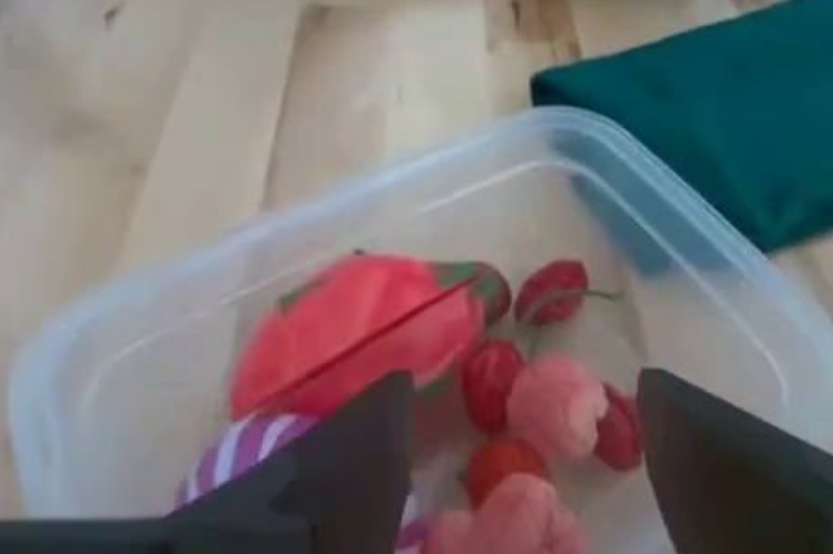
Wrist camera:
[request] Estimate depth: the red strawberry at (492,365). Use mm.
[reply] 159 millimeters.
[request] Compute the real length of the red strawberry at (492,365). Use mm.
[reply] Roughly 24 millimeters.
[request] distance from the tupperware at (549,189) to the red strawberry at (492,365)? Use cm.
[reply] Estimated: 10 centimeters.
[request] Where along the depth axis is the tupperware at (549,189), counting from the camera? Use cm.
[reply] Around 24 centimeters.
